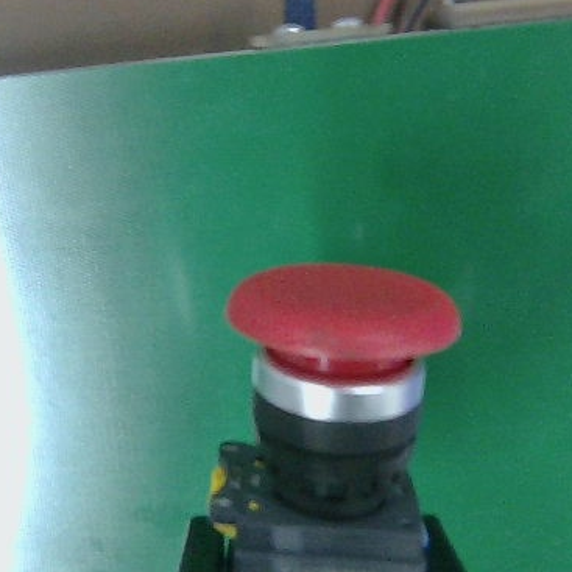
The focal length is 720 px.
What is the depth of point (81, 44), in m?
0.243
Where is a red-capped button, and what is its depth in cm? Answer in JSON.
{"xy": [326, 318], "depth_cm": 12.4}
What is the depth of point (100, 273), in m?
0.191
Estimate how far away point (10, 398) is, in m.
0.201
